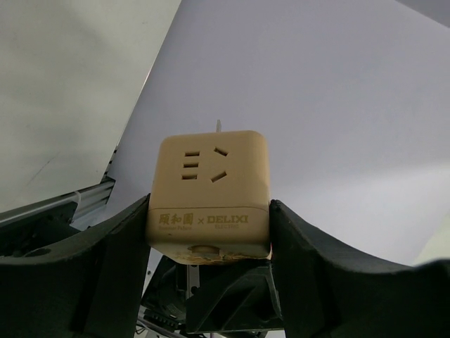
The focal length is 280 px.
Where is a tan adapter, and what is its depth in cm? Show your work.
Pixel: (208, 213)
Endpoints: (150, 198), (269, 197)
Apparent span = √((269 - 150)² + (198 - 197)²) = 119 px
Physical span ≈ 5.5 cm
Distance from the camera = focal length × physical span / apparent span = 280 × 5.5 / 119 = 12.9 cm
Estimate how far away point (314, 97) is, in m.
0.687
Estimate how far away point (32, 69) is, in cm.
28.6
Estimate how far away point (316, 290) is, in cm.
7.2
